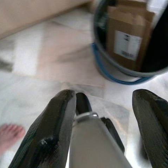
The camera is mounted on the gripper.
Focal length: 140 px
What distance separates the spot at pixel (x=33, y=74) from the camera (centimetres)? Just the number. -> 64.9
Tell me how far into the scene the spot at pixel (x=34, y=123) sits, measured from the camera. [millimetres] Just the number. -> 67
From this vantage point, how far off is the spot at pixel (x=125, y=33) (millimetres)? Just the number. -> 461
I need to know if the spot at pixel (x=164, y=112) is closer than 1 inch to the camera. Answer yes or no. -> No
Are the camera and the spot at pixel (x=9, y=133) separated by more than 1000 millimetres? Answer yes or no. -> No
